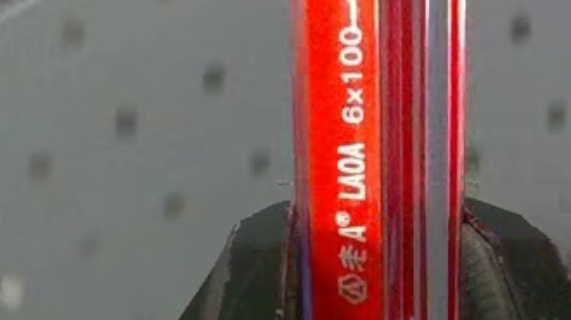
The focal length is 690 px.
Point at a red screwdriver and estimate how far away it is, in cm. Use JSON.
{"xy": [379, 210], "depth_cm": 7.8}
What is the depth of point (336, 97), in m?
0.078
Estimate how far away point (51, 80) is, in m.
0.177
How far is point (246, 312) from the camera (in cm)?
7.1
